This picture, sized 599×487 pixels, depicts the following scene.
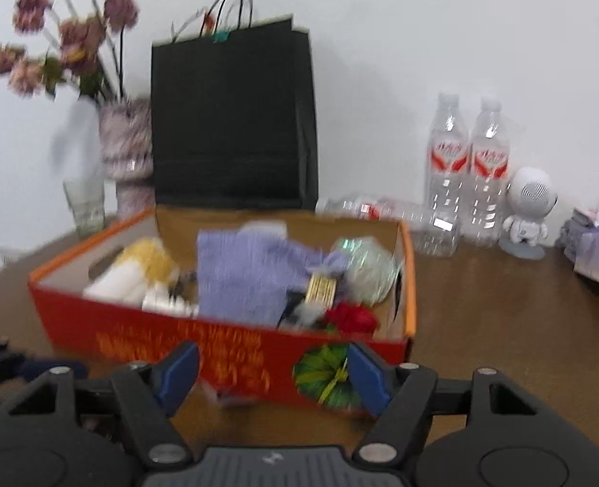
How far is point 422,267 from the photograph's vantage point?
17.51 inches

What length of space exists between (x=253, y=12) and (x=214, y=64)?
0.155m

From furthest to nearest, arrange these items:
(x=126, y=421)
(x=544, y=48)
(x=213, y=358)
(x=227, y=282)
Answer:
(x=544, y=48)
(x=227, y=282)
(x=213, y=358)
(x=126, y=421)

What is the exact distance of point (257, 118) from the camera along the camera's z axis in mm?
484

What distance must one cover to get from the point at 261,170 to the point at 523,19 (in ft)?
1.637

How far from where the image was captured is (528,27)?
0.406 metres

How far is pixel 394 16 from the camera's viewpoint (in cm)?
47.3

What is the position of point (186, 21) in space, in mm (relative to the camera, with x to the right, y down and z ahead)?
(-204, -427, 564)

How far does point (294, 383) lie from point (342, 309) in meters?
0.069

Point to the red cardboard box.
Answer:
(158, 340)

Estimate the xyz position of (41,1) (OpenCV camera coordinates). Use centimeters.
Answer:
(-39.2, -39.6, 35.6)

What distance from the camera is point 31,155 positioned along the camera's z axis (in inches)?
31.90

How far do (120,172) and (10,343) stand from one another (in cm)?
37.3

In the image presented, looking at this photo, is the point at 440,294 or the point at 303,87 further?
the point at 303,87

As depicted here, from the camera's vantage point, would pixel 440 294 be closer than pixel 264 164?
Yes

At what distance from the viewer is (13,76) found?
1.377ft

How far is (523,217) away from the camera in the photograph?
476 mm

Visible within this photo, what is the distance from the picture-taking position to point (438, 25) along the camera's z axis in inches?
18.01
